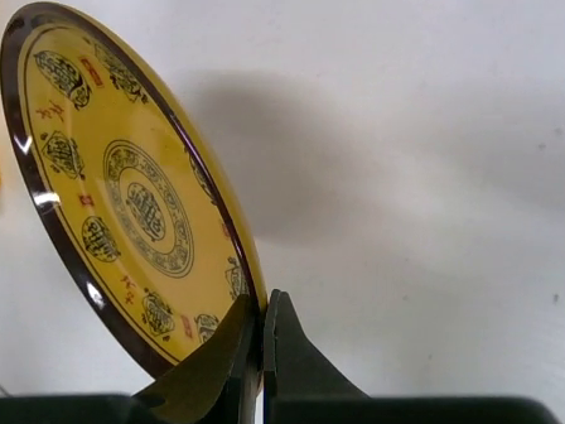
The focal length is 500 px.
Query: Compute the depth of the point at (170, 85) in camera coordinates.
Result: ~28.3 centimeters
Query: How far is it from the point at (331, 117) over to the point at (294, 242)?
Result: ~6.5 centimeters
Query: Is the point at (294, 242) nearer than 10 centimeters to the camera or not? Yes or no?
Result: no
